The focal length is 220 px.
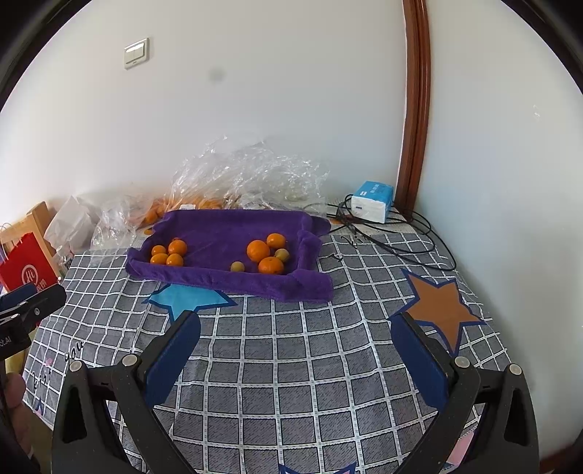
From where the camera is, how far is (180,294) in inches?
13.43

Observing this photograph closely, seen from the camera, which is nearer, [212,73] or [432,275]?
[432,275]

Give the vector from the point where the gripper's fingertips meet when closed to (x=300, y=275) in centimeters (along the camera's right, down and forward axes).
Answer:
(0.5, 0.4, 19.9)

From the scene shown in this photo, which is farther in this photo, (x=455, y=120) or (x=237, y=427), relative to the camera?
(x=455, y=120)

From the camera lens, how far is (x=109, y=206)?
1.490 feet

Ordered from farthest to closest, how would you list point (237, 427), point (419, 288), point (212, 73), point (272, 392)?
point (212, 73)
point (419, 288)
point (272, 392)
point (237, 427)

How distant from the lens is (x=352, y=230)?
49.4 centimetres

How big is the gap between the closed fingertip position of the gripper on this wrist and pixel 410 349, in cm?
6.9

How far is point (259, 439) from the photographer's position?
17.4cm

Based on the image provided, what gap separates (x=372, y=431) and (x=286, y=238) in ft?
1.236

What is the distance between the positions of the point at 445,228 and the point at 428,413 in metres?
0.462

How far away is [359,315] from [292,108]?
1.707 feet

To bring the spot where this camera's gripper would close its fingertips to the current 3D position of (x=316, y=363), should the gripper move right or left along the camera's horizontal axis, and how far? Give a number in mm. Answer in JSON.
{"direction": "right", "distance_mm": 25}

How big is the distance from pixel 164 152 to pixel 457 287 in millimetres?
797

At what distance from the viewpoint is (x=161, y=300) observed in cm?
32.8

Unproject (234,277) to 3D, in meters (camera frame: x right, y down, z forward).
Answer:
(-0.095, 0.045, 0.338)

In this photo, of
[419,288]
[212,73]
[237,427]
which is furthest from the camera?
[212,73]

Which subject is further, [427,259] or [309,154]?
[309,154]

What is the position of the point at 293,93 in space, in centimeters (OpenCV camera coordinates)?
(-0.5, -40.4, 48.8)

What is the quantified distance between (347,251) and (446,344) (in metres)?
0.251

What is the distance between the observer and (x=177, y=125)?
49.6 cm

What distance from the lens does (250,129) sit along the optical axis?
53.4 cm

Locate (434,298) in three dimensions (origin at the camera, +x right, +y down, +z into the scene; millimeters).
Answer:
(235, 84, 323)

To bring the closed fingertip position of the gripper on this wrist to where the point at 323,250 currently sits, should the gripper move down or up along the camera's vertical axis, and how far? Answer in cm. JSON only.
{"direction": "up", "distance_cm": 3.3}

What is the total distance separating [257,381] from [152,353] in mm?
202

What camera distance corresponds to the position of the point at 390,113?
0.526 metres

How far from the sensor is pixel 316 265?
402 mm
